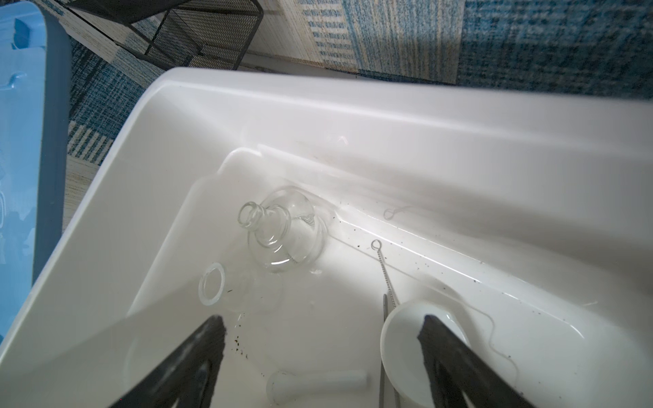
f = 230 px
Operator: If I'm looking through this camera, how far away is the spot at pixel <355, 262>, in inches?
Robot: The camera is 9.2 in from the spot at pixel <355, 262>.
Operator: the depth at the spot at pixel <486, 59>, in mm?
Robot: Depth: 216 mm.
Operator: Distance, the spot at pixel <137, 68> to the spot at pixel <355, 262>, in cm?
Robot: Close to 67.0 cm.
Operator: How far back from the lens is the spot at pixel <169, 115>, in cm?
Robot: Its depth is about 16.4 cm.
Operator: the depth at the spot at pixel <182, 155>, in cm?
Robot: It's 17.8 cm away.
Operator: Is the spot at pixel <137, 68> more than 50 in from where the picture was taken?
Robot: No.
